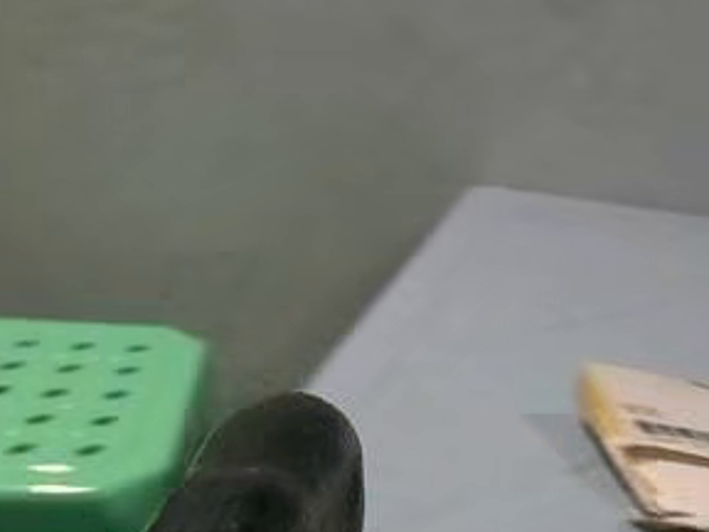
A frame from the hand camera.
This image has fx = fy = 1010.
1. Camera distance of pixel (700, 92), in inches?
32.1 inches.
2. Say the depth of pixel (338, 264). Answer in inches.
34.9 inches.
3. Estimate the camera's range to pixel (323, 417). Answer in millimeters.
95 millimeters.
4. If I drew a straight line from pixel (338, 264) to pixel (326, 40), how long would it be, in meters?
0.186 meters.
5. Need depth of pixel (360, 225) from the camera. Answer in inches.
34.4 inches.
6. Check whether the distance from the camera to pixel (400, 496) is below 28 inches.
Yep.
